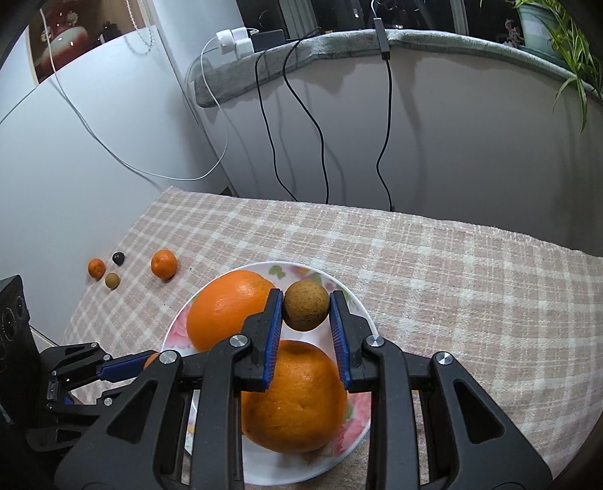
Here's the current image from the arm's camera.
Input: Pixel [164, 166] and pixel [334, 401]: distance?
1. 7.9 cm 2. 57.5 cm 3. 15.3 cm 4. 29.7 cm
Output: 2
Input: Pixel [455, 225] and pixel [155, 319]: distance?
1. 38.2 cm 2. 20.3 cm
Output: 1
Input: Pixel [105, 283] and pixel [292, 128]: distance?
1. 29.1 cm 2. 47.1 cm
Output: 2
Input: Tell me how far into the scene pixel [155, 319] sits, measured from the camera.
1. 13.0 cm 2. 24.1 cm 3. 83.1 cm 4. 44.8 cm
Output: 2
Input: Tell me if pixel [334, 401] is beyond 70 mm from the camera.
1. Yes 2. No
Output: 1
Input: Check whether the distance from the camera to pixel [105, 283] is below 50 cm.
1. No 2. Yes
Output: 2
